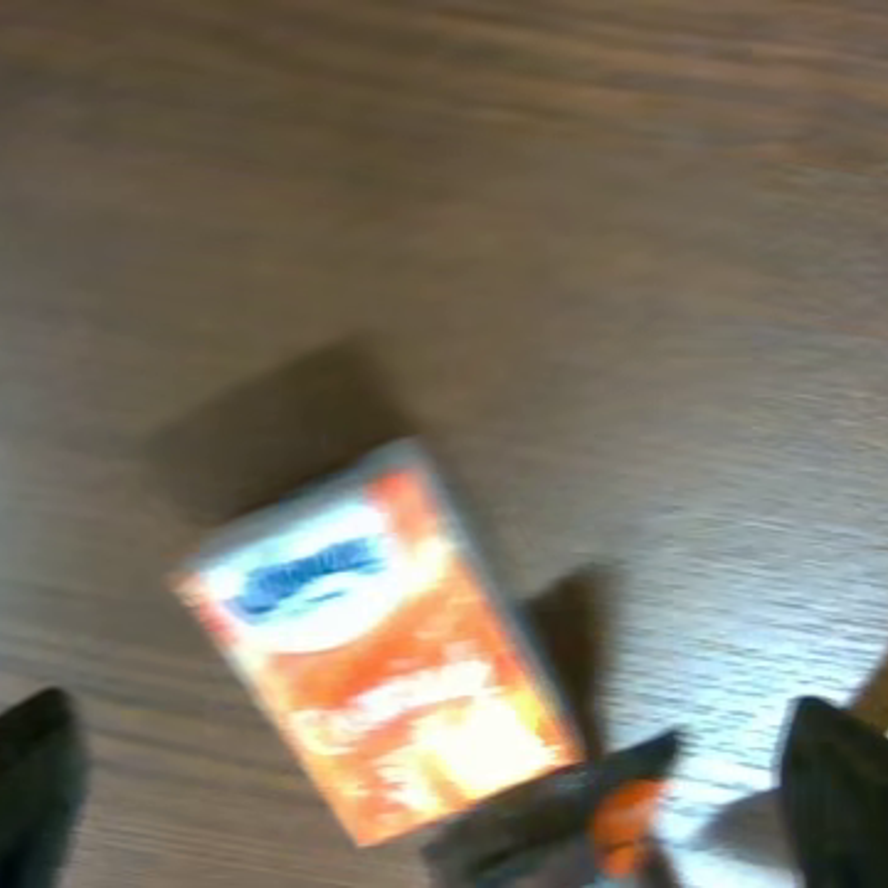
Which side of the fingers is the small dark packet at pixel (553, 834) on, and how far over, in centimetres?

right: 3.1

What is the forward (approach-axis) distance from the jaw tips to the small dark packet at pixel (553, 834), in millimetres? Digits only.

71

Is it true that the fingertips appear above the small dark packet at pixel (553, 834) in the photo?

yes

